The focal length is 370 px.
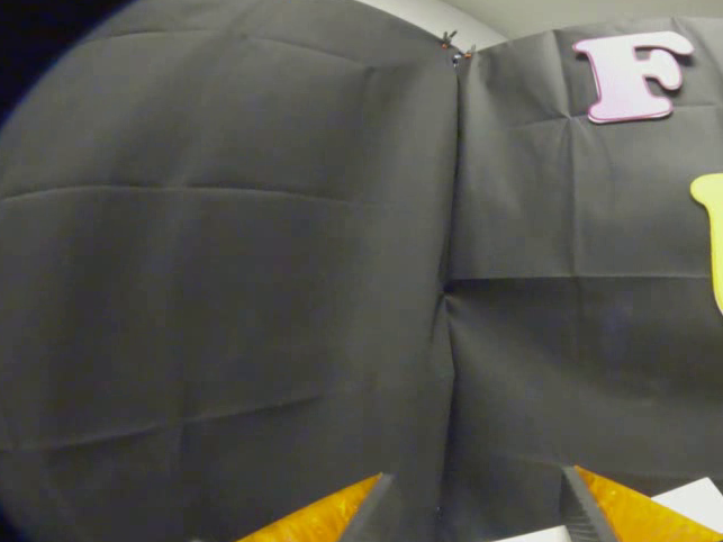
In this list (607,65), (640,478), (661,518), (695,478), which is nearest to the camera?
(661,518)

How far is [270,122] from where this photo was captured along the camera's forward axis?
2.082 ft

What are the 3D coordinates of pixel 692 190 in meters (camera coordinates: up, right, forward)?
(0.188, 0.523, 0.398)

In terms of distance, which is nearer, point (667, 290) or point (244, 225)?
point (667, 290)

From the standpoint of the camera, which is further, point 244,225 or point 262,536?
point 244,225

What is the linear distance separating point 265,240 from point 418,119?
0.507 m

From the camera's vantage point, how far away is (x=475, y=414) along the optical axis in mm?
656

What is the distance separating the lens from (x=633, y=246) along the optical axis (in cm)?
47.6

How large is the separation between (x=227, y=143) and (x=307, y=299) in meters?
0.360

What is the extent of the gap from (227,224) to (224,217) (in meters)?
0.015

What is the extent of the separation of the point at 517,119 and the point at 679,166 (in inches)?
16.43

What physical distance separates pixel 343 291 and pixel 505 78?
2.553 ft

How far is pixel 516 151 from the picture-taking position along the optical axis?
72.8 centimetres

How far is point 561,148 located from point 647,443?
0.681 m

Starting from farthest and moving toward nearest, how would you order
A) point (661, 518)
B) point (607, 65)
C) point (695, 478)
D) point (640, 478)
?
point (607, 65) → point (640, 478) → point (695, 478) → point (661, 518)

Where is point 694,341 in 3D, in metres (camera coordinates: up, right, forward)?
(-0.106, 0.498, 0.361)

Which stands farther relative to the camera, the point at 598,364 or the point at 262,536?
the point at 598,364

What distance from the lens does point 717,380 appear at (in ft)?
1.025

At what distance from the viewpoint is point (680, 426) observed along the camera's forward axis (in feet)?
1.123

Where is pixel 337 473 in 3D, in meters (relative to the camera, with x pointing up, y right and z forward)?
(-0.424, -0.073, 0.584)

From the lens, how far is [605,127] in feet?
1.831

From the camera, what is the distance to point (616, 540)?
54mm

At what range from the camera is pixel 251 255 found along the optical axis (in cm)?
59.6
